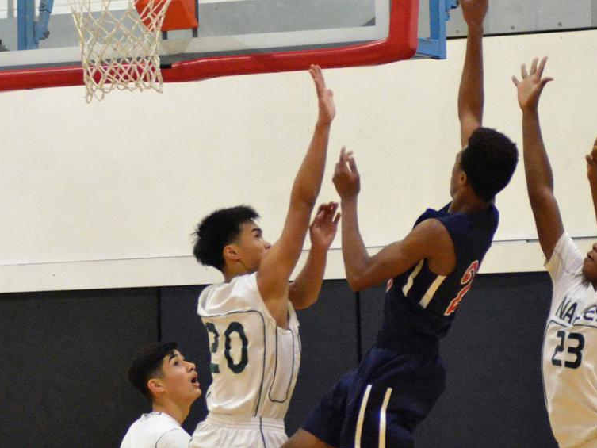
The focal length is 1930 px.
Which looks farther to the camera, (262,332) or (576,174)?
(576,174)

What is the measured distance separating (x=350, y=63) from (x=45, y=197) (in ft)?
17.7

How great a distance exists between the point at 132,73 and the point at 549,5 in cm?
439

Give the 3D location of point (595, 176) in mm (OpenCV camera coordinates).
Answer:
(1168, -187, 7573)

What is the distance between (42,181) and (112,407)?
1.72 metres

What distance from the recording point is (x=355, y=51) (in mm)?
8279

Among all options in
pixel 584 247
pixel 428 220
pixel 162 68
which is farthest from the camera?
pixel 584 247

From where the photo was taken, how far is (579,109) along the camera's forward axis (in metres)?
12.1

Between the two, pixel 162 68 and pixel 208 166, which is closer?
pixel 162 68

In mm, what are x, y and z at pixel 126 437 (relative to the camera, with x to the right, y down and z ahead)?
(-903, 1119, 10120)

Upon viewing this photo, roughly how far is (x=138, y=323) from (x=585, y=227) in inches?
119

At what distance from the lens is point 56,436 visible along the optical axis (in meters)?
12.9

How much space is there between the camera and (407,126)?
1245 cm

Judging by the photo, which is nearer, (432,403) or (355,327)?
(432,403)

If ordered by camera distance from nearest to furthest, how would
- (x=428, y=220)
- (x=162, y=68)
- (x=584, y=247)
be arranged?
1. (x=428, y=220)
2. (x=162, y=68)
3. (x=584, y=247)

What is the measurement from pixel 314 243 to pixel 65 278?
5486 millimetres

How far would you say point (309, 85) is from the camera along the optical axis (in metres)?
12.8

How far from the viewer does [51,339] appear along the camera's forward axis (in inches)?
514

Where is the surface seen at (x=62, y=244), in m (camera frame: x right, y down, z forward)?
(-1.62, 0.14, 13.25)

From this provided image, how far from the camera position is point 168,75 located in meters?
8.75

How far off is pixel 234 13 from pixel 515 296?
11.7 feet

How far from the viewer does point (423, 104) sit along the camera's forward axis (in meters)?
12.4

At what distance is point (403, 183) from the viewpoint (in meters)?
12.4
